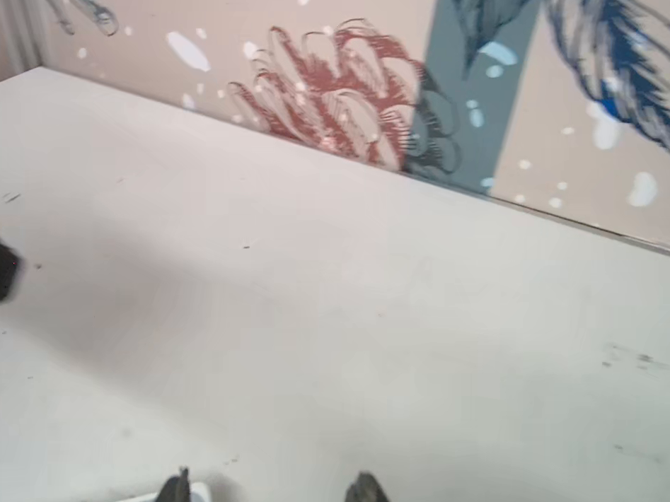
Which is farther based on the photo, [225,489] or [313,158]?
[313,158]

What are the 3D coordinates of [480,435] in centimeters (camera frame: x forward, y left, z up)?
(27.6, -7.6, -9.3)

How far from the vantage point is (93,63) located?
0.616 metres

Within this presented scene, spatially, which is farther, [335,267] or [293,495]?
[335,267]

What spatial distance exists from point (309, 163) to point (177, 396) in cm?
26.2

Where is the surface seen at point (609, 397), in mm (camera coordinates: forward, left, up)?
(306, -156, -78)

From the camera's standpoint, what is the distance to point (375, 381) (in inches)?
11.54

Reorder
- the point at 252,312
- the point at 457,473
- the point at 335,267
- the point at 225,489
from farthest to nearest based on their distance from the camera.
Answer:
1. the point at 335,267
2. the point at 252,312
3. the point at 457,473
4. the point at 225,489

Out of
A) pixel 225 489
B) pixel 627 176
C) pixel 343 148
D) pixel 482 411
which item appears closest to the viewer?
pixel 225 489

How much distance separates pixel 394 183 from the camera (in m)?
0.453

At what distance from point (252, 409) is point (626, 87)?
0.369 meters

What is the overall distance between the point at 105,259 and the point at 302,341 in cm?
16.3

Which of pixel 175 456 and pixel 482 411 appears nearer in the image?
pixel 175 456

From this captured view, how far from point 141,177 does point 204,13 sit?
0.694 ft

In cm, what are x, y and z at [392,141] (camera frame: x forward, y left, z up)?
(50.2, -5.6, 10.7)

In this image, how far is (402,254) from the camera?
38.0 centimetres

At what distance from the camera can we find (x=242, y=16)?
0.500 m

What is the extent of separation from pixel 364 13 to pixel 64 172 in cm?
31.9

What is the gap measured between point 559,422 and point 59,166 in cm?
44.4

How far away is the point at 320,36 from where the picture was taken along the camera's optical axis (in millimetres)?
478

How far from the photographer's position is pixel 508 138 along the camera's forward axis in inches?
18.08

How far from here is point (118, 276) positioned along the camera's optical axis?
332 millimetres

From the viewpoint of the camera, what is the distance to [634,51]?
0.393 meters
